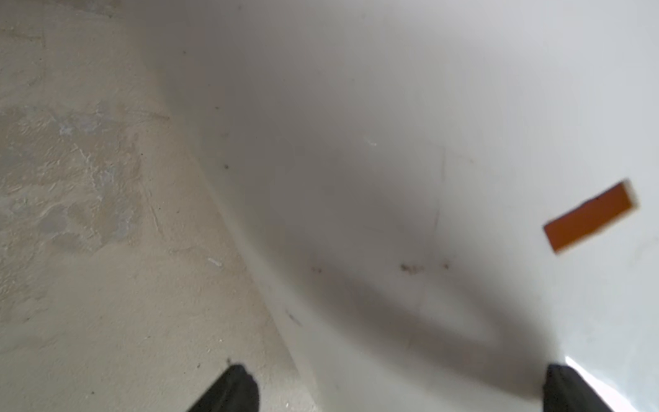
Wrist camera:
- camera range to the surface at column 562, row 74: 7.7 centimeters.
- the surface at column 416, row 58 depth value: 7.9 centimeters.
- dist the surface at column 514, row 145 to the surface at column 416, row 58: 2.6 centimeters.
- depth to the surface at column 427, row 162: 8.4 centimeters.
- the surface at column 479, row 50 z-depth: 7.7 centimeters.
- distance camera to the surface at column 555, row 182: 8.2 centimeters.
